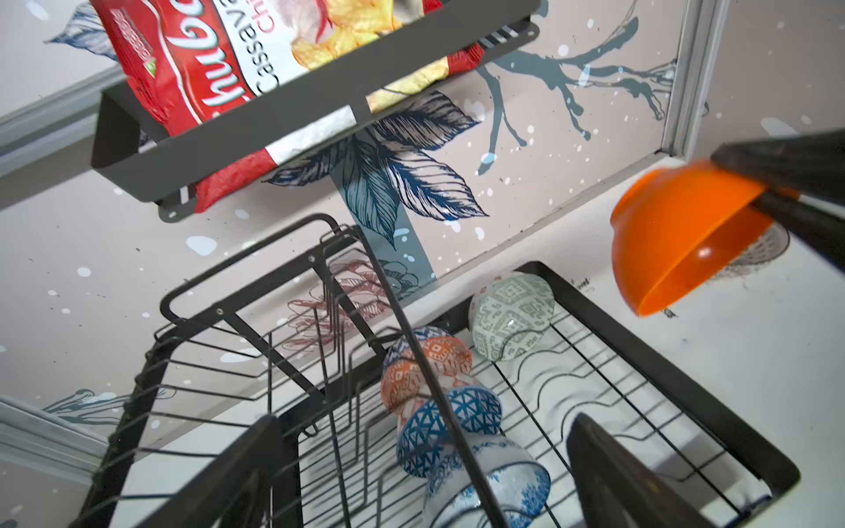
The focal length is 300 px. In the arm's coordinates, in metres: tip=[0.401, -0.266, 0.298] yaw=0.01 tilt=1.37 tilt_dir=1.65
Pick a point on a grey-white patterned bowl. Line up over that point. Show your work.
Grey-white patterned bowl: pixel (512, 315)
Going straight down, the gripper lands: below the picture
Error right in the picture: about 0.058 m
Error up in the picture: about 0.239 m
Picture right, in the arm's axes = (cos(yaw), sin(yaw)) = (cos(0.01), sin(0.01)) = (1.000, 0.010)
Picture up, in the arm's axes = (-sin(yaw), cos(yaw)) = (-0.010, 1.000)
Move = error right * picture right + error up * picture up = 0.058 * (1.000, 0.010) + 0.239 * (-0.010, 1.000) = (0.056, 0.240) m
Target = tip + move = (0.401, -0.266) + (0.056, 0.240) = (0.457, -0.026) m
Length of the move = sqrt(0.056^2 + 0.240^2) = 0.246 m
Lined up already (within 0.02 m)? 0.246 >= 0.02, so no
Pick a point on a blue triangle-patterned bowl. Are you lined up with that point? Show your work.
Blue triangle-patterned bowl: pixel (478, 410)
Going straight down, the gripper lands: below the picture
Error right in the picture: about -0.003 m
Error up in the picture: about 0.098 m
Picture right, in the arm's axes = (cos(yaw), sin(yaw)) = (cos(0.01), sin(0.01)) = (1.000, 0.010)
Picture up, in the arm's axes = (-sin(yaw), cos(yaw)) = (-0.010, 1.000)
Move = error right * picture right + error up * picture up = -0.003 * (1.000, 0.010) + 0.098 * (-0.010, 1.000) = (-0.004, 0.098) m
Target = tip + move = (0.401, -0.266) + (-0.004, 0.098) = (0.397, -0.168) m
Length of the move = sqrt((-0.004)^2 + 0.098^2) = 0.098 m
Lined up (within 0.02 m)? 0.098 >= 0.02, so no
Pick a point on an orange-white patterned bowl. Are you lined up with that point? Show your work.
Orange-white patterned bowl: pixel (450, 354)
Going straight down, the gripper lands: below the picture
Error right in the picture: about -0.024 m
Error up in the picture: about 0.157 m
Picture right, in the arm's axes = (cos(yaw), sin(yaw)) = (cos(0.01), sin(0.01)) = (1.000, 0.010)
Picture up, in the arm's axes = (-sin(yaw), cos(yaw)) = (-0.010, 1.000)
Move = error right * picture right + error up * picture up = -0.024 * (1.000, 0.010) + 0.157 * (-0.010, 1.000) = (-0.026, 0.157) m
Target = tip + move = (0.401, -0.266) + (-0.026, 0.157) = (0.375, -0.109) m
Length of the move = sqrt((-0.026)^2 + 0.157^2) = 0.159 m
Lined up (within 0.02 m)? 0.159 >= 0.02, so no
